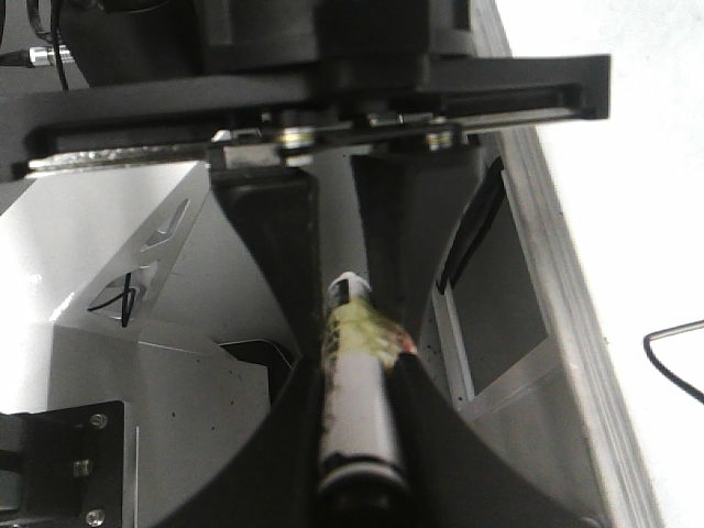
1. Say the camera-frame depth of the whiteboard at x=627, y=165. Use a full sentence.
The range from the camera to the whiteboard at x=627, y=165 is 24.9cm.
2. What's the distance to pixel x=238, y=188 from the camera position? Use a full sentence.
The camera sees pixel x=238, y=188 at a depth of 11.9cm.
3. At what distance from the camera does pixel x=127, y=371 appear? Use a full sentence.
The range from the camera to pixel x=127, y=371 is 53.0cm.
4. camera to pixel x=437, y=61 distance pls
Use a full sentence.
From where the picture was taken, pixel x=437, y=61 is about 12.4cm away.
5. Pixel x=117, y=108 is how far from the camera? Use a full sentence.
Pixel x=117, y=108 lies at roughly 10.9cm from the camera.
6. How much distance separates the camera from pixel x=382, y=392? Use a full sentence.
From where the picture was taken, pixel x=382, y=392 is about 9.7cm away.
